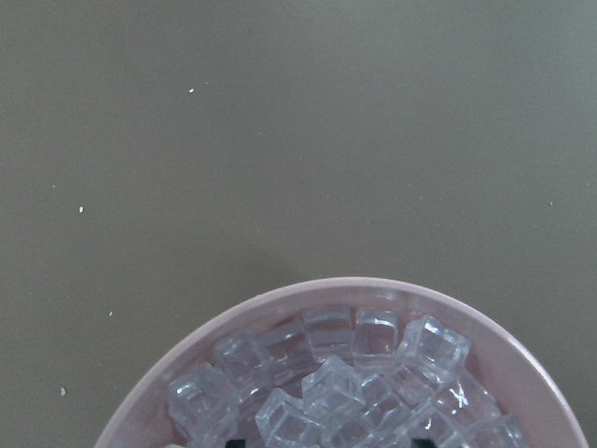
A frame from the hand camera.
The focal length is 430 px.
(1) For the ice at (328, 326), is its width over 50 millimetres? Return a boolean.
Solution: false
